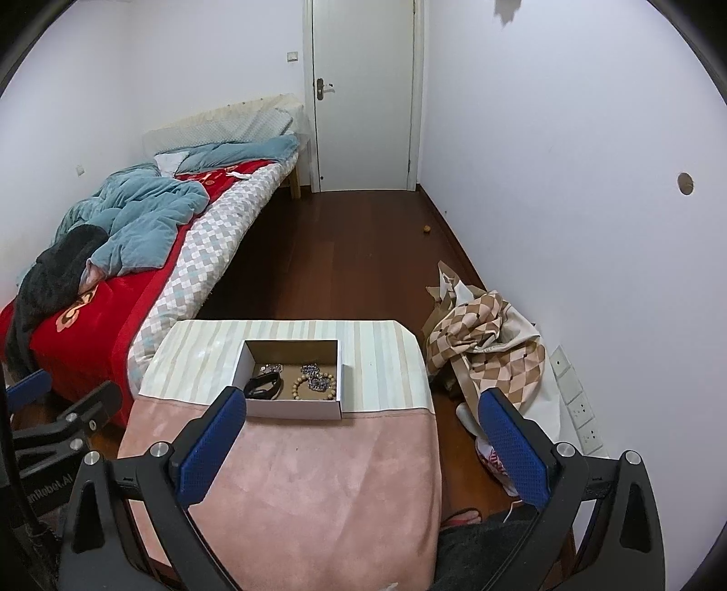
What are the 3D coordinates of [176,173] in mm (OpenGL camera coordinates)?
(-1428, 1043, -1635)

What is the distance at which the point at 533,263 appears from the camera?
85.0 centimetres

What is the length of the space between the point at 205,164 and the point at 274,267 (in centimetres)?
102.1

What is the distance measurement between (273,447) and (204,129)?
2.435m

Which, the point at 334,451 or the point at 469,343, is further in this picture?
the point at 469,343

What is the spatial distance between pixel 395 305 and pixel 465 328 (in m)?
0.518

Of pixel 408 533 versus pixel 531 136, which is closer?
pixel 408 533

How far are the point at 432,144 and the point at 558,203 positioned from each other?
1446mm

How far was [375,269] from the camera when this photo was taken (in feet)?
4.889

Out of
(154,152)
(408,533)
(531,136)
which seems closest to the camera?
(408,533)

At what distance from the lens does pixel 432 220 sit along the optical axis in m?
1.940

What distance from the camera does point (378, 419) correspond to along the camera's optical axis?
1.448ft

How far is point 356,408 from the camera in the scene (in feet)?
1.494

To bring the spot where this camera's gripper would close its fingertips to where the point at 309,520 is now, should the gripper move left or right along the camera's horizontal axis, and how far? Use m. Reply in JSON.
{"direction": "left", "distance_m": 0.077}

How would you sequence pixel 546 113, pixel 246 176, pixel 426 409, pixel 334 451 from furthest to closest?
1. pixel 246 176
2. pixel 546 113
3. pixel 426 409
4. pixel 334 451

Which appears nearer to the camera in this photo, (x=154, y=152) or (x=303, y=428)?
(x=303, y=428)

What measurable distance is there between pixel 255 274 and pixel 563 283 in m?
1.429

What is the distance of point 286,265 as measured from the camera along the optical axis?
1.518 m

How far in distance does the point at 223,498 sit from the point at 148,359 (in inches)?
14.82

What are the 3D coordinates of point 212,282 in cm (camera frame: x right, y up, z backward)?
(-45.4, 8.1, -76.5)

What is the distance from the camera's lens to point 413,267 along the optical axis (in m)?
1.508

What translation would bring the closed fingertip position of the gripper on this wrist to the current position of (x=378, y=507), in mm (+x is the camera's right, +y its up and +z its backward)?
(24, -252, -204)

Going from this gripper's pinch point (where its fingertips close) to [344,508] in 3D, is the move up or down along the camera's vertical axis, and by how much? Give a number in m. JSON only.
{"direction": "down", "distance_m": 0.254}

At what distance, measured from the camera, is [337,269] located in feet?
4.877

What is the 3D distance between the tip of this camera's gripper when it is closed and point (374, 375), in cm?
38.3

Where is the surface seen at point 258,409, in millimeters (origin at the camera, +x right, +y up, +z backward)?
(-168, -164, -414)

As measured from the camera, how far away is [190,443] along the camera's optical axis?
0.228 feet
